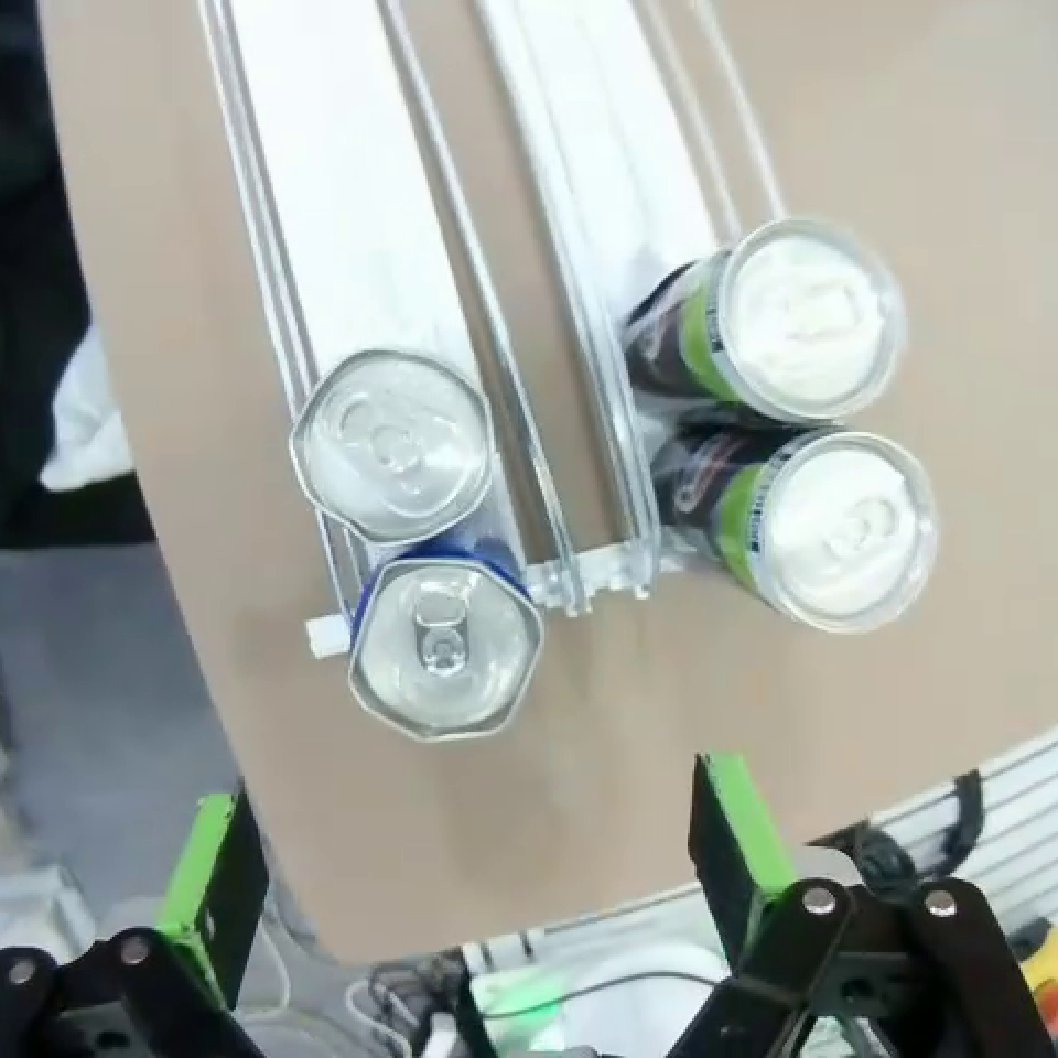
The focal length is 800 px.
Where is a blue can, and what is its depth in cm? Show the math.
Position in the image: (450, 629)
Opposite edges: (353, 637), (543, 637)
Size in pixels = 543 - 353 = 190 px
True size: about 5.0 cm
Distance from the camera = focal length * true size / size in pixels = 800 * 5.0 / 190 = 21.1 cm
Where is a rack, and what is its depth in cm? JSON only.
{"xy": [347, 210], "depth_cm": 32.6}
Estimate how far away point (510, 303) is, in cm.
33.4
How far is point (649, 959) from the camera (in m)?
0.490
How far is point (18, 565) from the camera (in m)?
1.288
